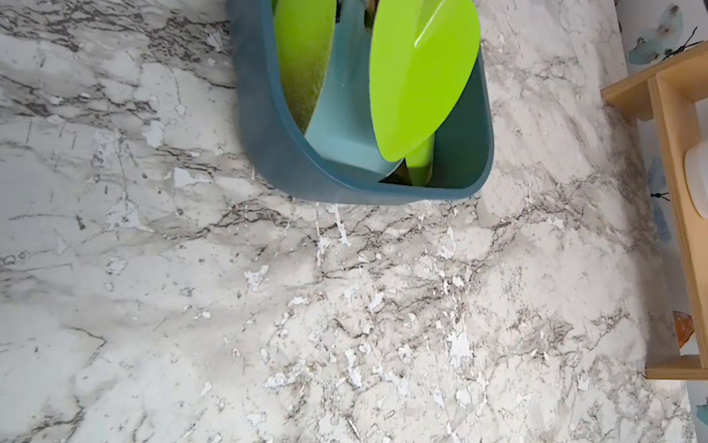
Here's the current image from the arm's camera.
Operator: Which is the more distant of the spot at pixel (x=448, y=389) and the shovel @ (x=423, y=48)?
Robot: The spot at pixel (x=448, y=389) is more distant.
